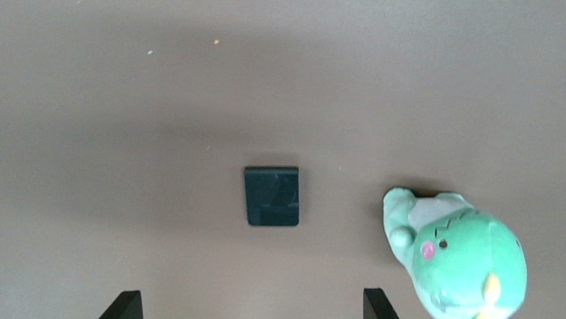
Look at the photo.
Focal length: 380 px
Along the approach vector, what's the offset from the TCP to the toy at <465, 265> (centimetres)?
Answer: Around 16.1 cm forward.
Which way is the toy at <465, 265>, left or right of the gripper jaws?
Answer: The answer is right.
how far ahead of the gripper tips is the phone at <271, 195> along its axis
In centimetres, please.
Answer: That'd be 32.9 cm.
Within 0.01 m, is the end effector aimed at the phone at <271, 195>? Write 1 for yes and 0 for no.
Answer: 0
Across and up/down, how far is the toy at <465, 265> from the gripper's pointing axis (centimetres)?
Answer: It's 17.9 cm right and 5.3 cm down in the gripper's frame.
